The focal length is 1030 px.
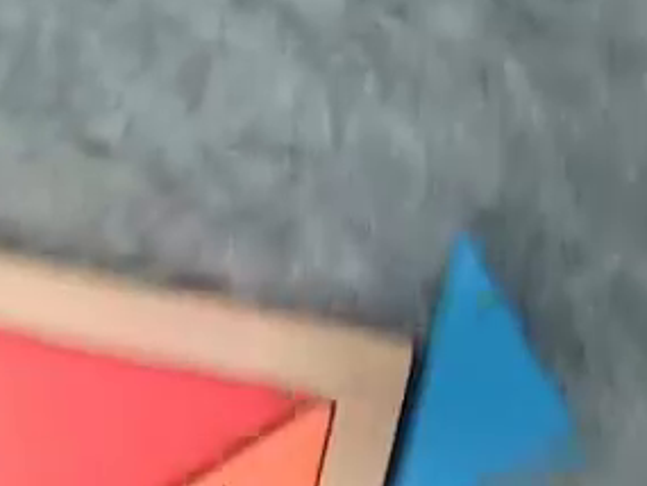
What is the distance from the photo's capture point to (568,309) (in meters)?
0.16

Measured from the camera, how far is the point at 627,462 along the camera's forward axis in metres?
0.17

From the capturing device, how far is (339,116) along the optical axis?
16.0 centimetres

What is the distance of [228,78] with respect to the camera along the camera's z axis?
0.16 m

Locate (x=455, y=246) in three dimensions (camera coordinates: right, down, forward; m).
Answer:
(0.020, 0.001, 0.162)

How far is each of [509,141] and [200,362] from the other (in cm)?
5.8

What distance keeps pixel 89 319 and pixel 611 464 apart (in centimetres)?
8.7

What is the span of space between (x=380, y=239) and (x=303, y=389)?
27 mm

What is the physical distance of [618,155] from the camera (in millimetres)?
163

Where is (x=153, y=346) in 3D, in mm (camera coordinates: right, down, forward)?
(-26, 15, 153)

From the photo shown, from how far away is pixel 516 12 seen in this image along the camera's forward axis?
0.525ft

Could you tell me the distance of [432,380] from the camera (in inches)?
6.20

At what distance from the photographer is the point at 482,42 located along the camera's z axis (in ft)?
0.53

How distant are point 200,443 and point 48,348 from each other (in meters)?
0.03

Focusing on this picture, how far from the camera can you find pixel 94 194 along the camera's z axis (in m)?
0.16

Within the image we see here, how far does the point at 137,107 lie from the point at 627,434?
93 mm

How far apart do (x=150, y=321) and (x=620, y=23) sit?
8.3 cm

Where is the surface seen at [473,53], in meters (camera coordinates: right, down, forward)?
(0.022, -0.028, 0.160)
